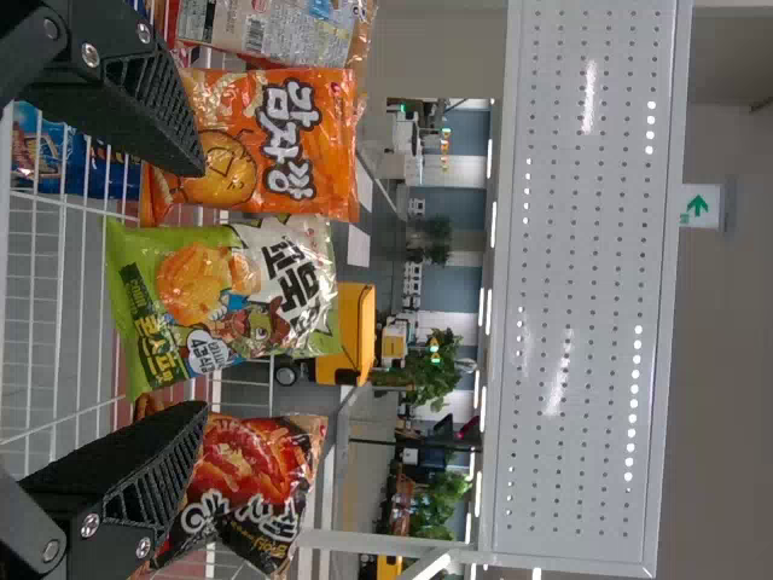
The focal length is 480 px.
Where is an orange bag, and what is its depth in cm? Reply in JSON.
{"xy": [274, 127], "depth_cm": 45.5}
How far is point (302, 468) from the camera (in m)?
0.502
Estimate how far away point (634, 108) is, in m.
0.508
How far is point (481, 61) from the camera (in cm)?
196.4
